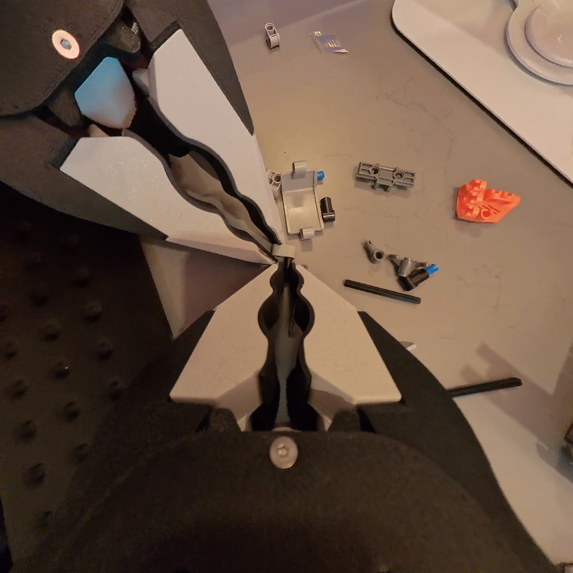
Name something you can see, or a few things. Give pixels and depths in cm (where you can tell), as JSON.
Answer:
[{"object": "orange block", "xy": [486, 201], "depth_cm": 16.1}, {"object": "white board", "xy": [481, 78], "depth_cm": 17.8}, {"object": "thin black axle", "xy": [291, 326]}, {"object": "sleeve", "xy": [283, 249], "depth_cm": 15.1}, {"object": "flat grey holed plate", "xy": [384, 178], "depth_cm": 16.0}]

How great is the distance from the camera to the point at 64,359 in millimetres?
127

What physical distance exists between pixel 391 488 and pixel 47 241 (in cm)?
19.6

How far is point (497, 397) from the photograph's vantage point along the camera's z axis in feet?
0.454

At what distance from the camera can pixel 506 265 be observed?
154 mm

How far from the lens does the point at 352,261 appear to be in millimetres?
157

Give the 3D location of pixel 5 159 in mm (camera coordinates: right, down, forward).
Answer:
(-88, -40, 76)

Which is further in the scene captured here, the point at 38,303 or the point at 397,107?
the point at 397,107

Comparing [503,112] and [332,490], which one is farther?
[503,112]

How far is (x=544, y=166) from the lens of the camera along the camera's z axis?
6.57 inches

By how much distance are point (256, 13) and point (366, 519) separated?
313 millimetres

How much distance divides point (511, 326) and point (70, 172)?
0.755 feet

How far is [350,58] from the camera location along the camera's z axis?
18.9 centimetres

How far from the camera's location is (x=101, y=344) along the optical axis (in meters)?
0.128

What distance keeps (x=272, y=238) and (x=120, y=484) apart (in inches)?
4.73

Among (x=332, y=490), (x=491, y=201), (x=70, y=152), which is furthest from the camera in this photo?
(x=491, y=201)

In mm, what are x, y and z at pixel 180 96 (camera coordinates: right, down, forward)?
(-40, -71, 90)

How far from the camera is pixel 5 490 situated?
11.6cm
